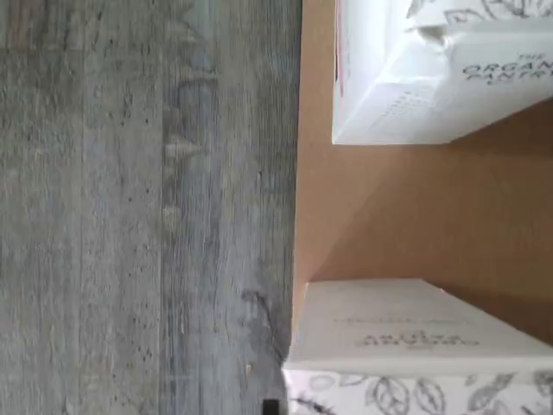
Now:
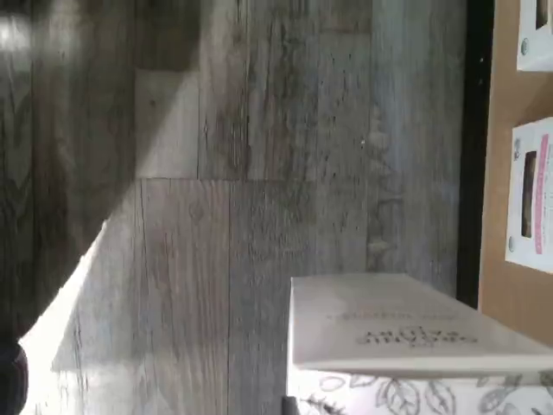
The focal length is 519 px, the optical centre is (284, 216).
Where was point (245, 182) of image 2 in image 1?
out of view
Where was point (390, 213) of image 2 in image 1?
[198, 100]
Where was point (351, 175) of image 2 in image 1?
[137, 41]
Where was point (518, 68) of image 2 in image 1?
out of view
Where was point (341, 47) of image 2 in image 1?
out of view
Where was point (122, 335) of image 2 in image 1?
out of view
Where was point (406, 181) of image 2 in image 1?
[220, 53]
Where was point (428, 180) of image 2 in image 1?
[252, 50]
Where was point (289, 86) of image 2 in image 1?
out of view
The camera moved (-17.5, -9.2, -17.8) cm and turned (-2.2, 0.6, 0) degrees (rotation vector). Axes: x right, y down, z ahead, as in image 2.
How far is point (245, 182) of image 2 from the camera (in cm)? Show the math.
Same point in image 1: out of view, so can't triangulate
Depth ≈ 53.2 cm
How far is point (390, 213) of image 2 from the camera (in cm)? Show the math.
Same point in image 1: (198, 100)
Lens distortion: small
Corrected for the turn = (198, 100) rotated by (2.2, -0.6, 0) degrees = (192, 79)
Disparity in x = 192 − 390 = -198 px
Pixels from centre = 192 − 284 = -92 px
Depth = (focal length × move right − pixels from centre × move ahead) / disparity = (519 × (-17.5) − (-92) × (-17.8)) / (-198) = (-9082.5 − 1637.6) / (-198) = -10720.1 / (-198) = 54.1 cm
